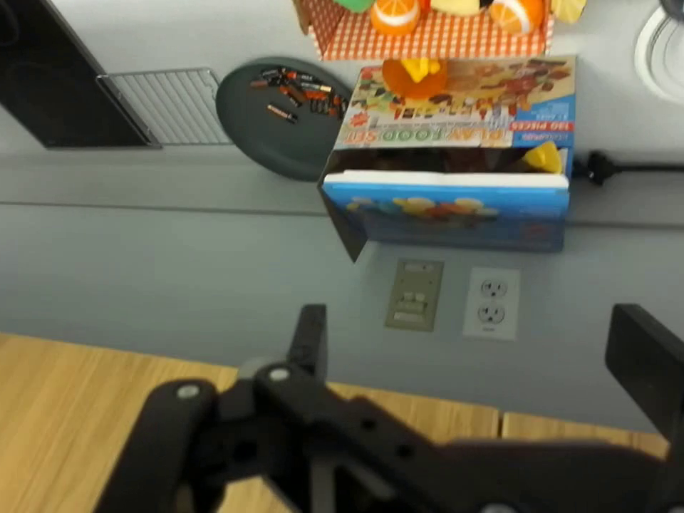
What depth does the camera see the point at (316,142) at?
A) 0.236 meters
B) 0.915 meters
C) 0.120 meters
D) 0.465 meters
B) 0.915 meters
Relative to the camera, is the point at (142,461) nearer than the point at (339,67)?
A) No
B) Yes
B) Yes
Tell me how far into the scene the point at (376,87) sits, measured from the camera.
A) 0.336 meters
B) 0.734 meters
B) 0.734 meters
So how far away from us is the point at (502,385) in this picture?
A) 0.344 meters
B) 0.699 meters
B) 0.699 meters
What is the direct line distance between the point at (316,142) and the point at (197,161)?
A) 0.326 meters
B) 0.594 meters
A) 0.326 meters
Which object, the point at (397,22) or the point at (197,161), has more distance to the camera?
A) the point at (397,22)
B) the point at (197,161)
B) the point at (197,161)
